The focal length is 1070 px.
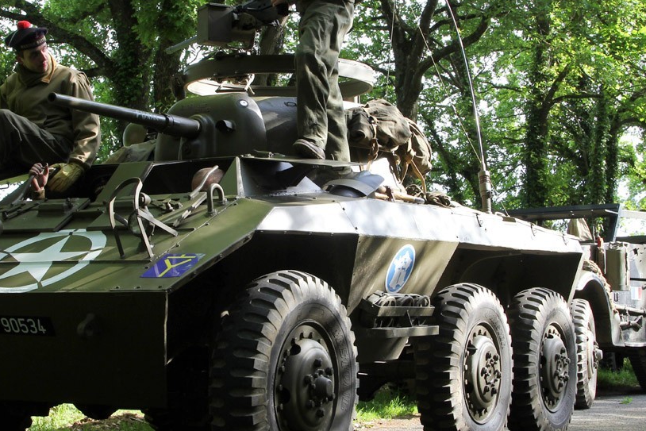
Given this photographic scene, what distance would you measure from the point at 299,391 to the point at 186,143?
206 cm

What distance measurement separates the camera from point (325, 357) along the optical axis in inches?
218

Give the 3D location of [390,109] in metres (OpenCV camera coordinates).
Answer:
(0.51, -0.80, 8.01)

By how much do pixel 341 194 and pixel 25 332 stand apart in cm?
197

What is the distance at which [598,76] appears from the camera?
1870 cm

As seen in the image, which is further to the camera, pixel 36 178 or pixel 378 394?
pixel 378 394

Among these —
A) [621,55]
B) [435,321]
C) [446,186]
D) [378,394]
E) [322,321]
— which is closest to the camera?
[322,321]

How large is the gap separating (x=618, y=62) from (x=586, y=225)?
694 cm

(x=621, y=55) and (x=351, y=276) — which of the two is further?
(x=621, y=55)

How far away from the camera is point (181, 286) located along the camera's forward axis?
191 inches

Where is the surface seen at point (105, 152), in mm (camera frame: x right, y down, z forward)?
(-4453, -1303, 21949)

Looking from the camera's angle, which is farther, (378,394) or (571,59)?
(571,59)

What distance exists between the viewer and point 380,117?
307 inches

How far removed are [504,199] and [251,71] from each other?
994 inches

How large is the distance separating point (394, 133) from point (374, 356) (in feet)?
6.41

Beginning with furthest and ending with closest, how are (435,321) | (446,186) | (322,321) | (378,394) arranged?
(446,186)
(378,394)
(435,321)
(322,321)

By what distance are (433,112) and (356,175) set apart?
74.8 ft

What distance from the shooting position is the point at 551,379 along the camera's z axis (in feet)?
26.0

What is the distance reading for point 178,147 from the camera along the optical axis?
6.84 m

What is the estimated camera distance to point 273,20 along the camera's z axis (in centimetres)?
727

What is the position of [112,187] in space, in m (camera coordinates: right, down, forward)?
(-1.21, -0.16, 6.17)

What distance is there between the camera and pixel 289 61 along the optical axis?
24.6ft

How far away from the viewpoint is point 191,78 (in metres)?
7.97
